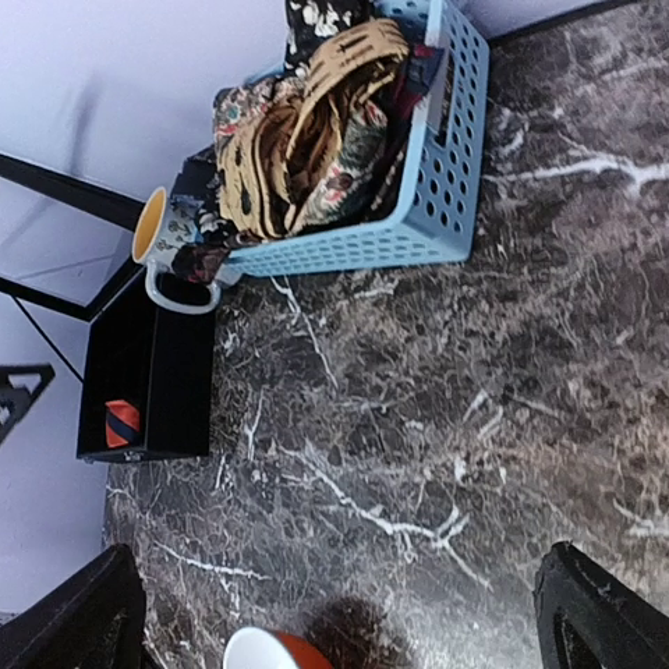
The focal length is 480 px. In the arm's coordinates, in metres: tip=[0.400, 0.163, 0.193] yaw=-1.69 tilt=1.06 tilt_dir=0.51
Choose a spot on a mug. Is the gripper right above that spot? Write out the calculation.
Mug: at (166, 247)
Going straight down, the gripper lands at: (593, 515)
Error right in the picture ≈ -0.339 m
Error up in the picture ≈ 0.257 m
Picture right, in the arm's axes = (cos(yaw), sin(yaw)) = (cos(-1.69), sin(-1.69)) = (-0.119, -0.993)
Picture up, in the arm's axes = (-sin(yaw), cos(yaw)) = (0.993, -0.119)
Move = error right · picture right + error up · picture up = -0.339 · (-0.119, -0.993) + 0.257 · (0.993, -0.119) = (0.296, 0.306) m
Goal = tip + move = (0.400, 0.163) + (0.296, 0.306) = (0.696, 0.469) m
Distance to move = √(0.296² + 0.306²) = 0.426 m
Lined up (within 0.02 m)? 0.426 ≥ 0.02, so no
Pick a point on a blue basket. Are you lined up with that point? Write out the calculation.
Blue basket: at (429, 229)
Going straight down, the gripper lands at: (593, 515)
Error right in the picture ≈ -0.057 m
Error up in the picture ≈ 0.167 m
Picture right, in the arm's axes = (cos(yaw), sin(yaw)) = (cos(-1.69), sin(-1.69)) = (-0.119, -0.993)
Picture up, in the arm's axes = (-sin(yaw), cos(yaw)) = (0.993, -0.119)
Move = error right · picture right + error up · picture up = -0.057 · (-0.119, -0.993) + 0.167 · (0.993, -0.119) = (0.173, 0.037) m
Goal = tip + move = (0.400, 0.163) + (0.173, 0.037) = (0.573, 0.200) m
Distance to move = √(0.173² + 0.037²) = 0.177 m
Lined up (within 0.02 m)? 0.177 ≥ 0.02, so no
